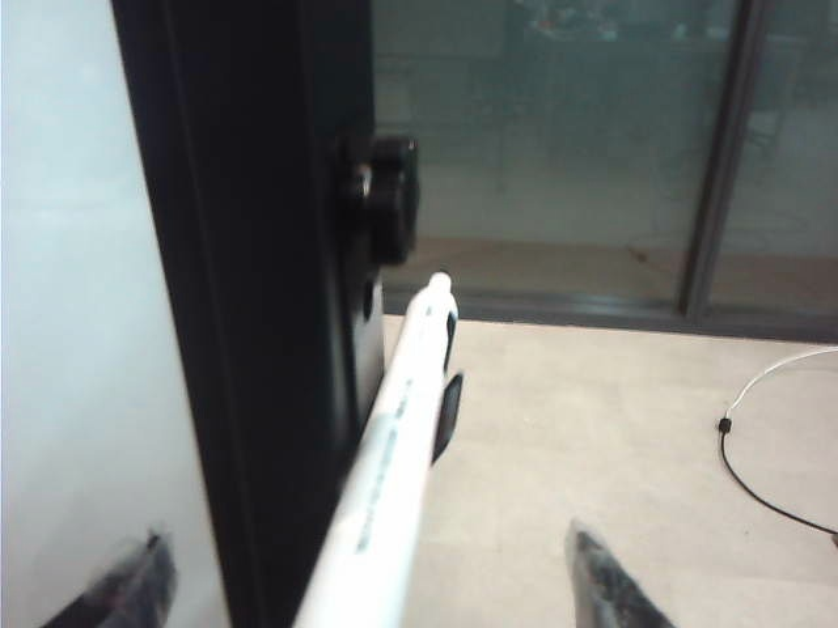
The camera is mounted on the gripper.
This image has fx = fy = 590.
(1) Is my end effector aligned on the black knob seen at (389, 196) inside 3 centimetres? Write 1 for yes and 0 for no.
Solution: 0
(2) Is my end effector aligned on the black holder seen at (445, 410) inside 3.2 centimetres? Write 1 for yes and 0 for no.
Solution: 1
(3) Which gripper-frame move puts the fingers right at the pen seen at (394, 446)? Roughly is fine.
Solution: 0 centimetres to the right, 0 centimetres up and 2 centimetres forward from the fingertips.
